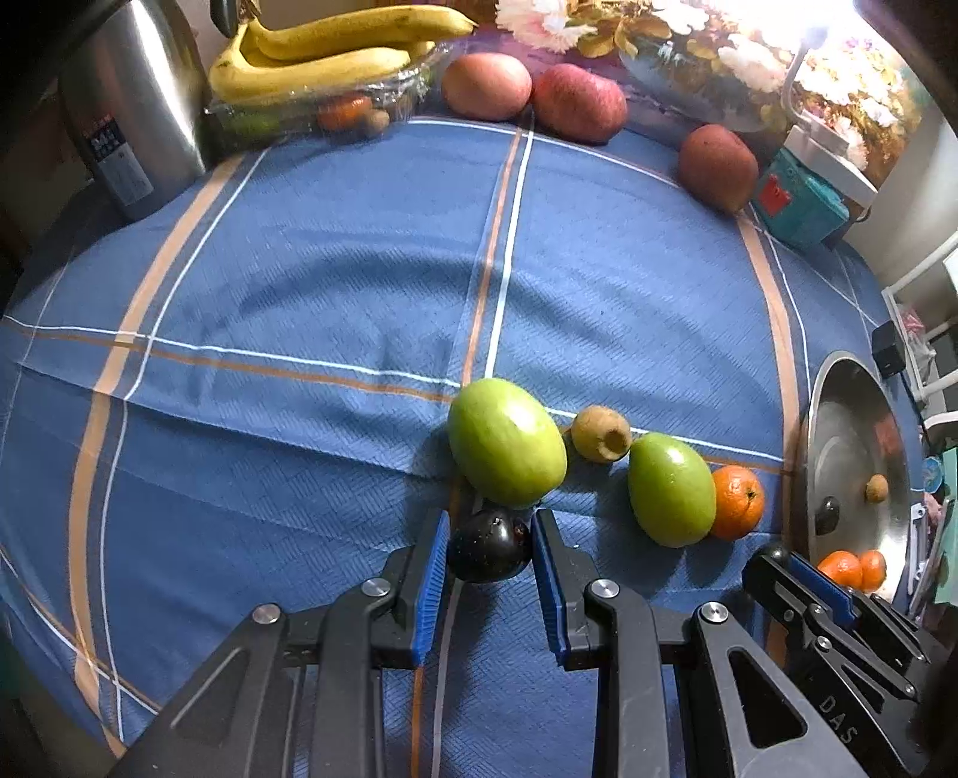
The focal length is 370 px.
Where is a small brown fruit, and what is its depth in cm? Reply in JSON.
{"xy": [600, 430], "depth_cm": 14.0}
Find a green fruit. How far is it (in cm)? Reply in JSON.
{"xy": [507, 444], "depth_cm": 12.0}
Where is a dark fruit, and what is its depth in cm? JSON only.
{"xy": [490, 547], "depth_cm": 10.7}
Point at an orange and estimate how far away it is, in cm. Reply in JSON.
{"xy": [740, 495], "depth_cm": 13.4}
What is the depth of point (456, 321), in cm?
16.6
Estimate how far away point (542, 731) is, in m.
0.119
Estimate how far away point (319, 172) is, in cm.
18.6
